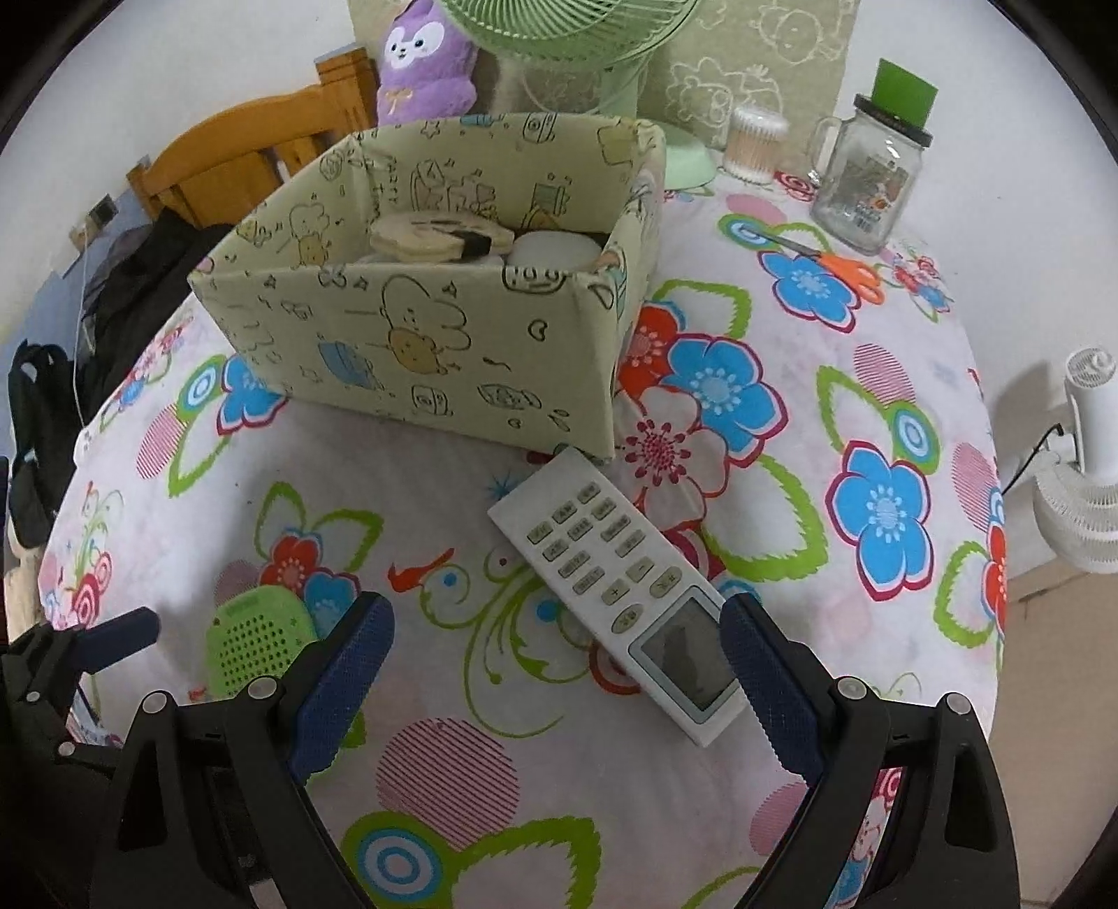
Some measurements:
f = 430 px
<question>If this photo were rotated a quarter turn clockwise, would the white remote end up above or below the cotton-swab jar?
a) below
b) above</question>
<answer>b</answer>
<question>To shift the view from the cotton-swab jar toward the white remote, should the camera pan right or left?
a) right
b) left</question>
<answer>b</answer>
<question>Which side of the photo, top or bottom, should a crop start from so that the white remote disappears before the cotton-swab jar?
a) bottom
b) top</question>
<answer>a</answer>
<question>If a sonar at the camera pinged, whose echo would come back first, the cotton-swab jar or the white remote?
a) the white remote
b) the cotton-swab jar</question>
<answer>a</answer>
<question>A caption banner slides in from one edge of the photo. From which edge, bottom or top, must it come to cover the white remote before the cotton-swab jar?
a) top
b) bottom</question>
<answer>b</answer>
